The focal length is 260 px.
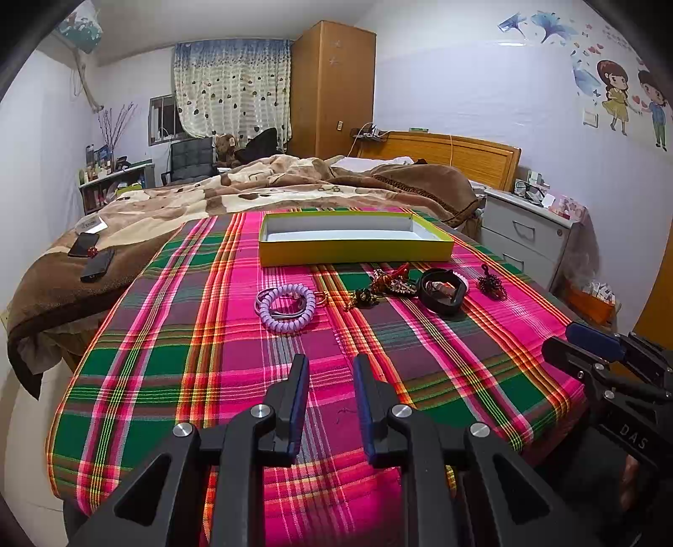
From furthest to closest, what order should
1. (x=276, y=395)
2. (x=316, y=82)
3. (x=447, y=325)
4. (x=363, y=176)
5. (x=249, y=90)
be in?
(x=249, y=90)
(x=316, y=82)
(x=363, y=176)
(x=447, y=325)
(x=276, y=395)

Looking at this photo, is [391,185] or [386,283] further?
[391,185]

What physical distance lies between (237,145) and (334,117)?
1.04 meters

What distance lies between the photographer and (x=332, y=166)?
5.919ft

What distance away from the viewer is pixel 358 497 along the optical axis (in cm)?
10.4

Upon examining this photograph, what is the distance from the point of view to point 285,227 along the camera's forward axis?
0.44m

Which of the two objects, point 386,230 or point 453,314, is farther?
point 386,230

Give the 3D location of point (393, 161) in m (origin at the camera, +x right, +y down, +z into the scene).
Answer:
(0.425, -0.950, 1.642)

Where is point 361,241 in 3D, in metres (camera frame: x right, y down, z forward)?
(0.035, -0.068, 0.328)

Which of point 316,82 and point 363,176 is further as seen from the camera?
point 316,82

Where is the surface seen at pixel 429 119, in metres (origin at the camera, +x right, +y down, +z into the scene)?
(0.691, -1.256, 1.457)

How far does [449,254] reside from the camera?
36.4cm

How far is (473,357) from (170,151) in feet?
9.51

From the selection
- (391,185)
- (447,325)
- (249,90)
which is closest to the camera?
(447,325)

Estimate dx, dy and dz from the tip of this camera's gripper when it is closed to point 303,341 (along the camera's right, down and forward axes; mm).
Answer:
(-25, 5, 81)

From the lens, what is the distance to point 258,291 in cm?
27.3

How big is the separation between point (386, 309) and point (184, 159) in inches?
105.53

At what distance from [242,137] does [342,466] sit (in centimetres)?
292.7

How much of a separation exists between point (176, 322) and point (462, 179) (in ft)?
3.70

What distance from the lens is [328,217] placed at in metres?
0.45

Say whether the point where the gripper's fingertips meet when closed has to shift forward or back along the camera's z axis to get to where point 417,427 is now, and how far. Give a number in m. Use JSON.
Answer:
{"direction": "back", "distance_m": 0.061}

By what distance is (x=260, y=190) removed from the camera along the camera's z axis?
42.89 inches

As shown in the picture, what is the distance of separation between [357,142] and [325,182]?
1.14m

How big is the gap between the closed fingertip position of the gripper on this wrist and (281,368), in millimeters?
69

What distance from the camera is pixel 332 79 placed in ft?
5.41

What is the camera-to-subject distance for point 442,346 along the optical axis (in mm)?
209

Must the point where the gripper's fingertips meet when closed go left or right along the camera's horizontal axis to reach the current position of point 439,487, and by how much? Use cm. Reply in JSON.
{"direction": "right", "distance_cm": 2.5}
